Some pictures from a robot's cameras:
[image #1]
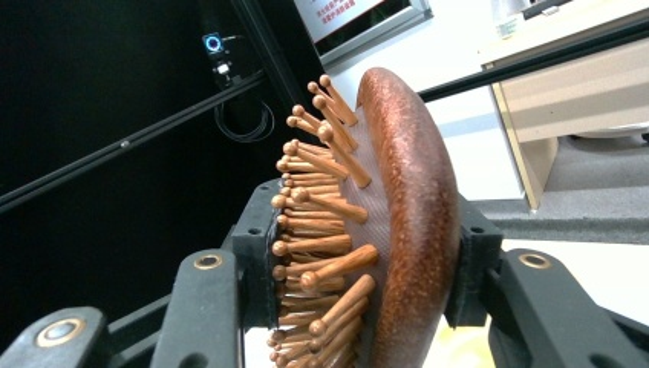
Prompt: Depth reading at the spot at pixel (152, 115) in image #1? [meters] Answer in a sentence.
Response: The camera is 1.23 m from the spot at pixel (152, 115) in image #1.

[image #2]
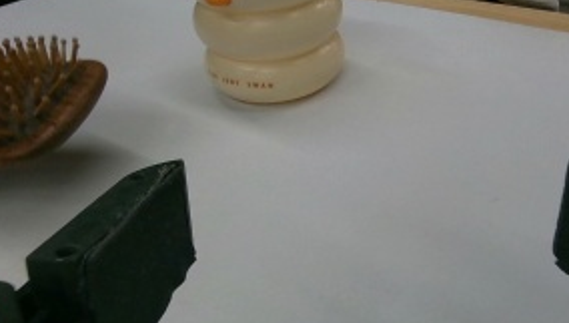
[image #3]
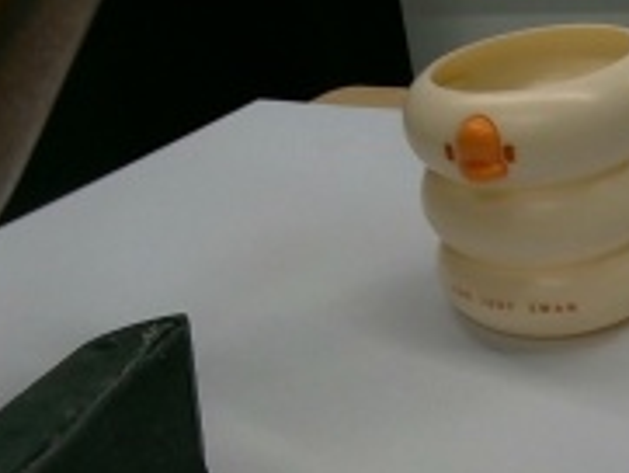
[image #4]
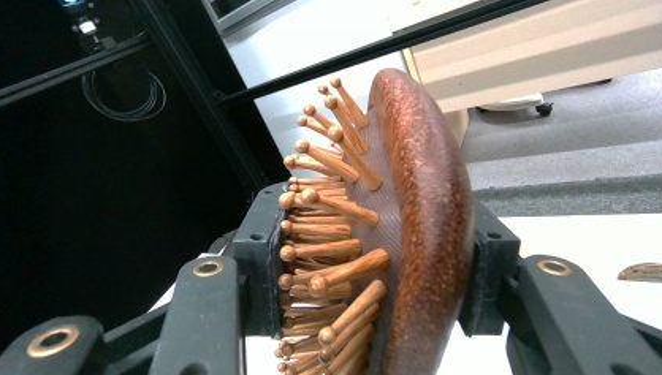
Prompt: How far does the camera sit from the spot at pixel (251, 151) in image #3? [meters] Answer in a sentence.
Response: It's 0.59 m away.

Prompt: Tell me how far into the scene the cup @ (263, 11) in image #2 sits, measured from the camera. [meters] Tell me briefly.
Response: About 0.26 m.

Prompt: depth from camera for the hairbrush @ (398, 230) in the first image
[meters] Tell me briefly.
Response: About 0.07 m from the camera.

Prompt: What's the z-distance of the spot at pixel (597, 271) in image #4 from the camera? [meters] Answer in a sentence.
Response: The camera is 0.29 m from the spot at pixel (597, 271) in image #4.

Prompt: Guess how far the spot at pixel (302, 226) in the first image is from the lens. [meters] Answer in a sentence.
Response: It's about 0.09 m away.

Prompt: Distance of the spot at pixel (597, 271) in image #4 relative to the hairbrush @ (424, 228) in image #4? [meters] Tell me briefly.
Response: Straight line: 0.31 m.

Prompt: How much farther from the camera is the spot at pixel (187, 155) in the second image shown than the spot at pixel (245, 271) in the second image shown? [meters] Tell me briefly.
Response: Roughly 0.07 m farther from the camera.

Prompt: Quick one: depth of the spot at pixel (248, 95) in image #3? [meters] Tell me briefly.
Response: Looks like 1.65 m.

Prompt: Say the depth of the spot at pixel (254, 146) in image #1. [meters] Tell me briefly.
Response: 1.52 m, roughly.

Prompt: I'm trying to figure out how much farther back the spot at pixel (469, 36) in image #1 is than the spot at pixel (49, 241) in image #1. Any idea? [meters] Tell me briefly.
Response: Roughly 0.17 m.

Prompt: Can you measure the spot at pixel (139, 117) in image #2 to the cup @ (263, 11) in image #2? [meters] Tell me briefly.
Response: Roughly 0.12 m in a straight line.

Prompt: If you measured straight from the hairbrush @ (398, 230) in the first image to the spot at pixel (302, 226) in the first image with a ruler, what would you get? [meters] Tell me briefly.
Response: Best guess: 0.03 m.

